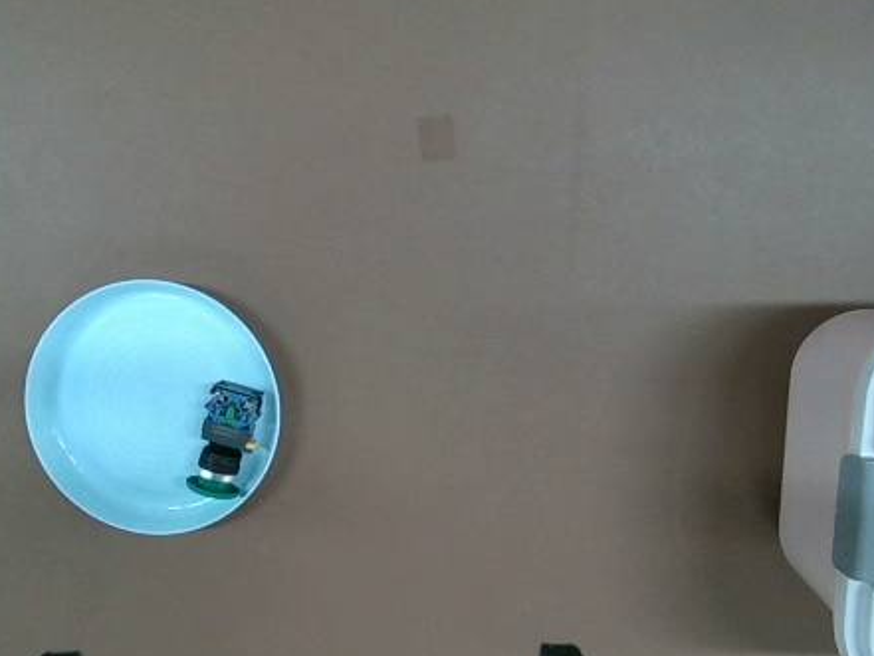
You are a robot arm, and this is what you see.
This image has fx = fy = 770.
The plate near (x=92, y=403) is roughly 19 centimeters across.
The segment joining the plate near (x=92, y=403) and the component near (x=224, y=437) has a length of 11 centimeters.
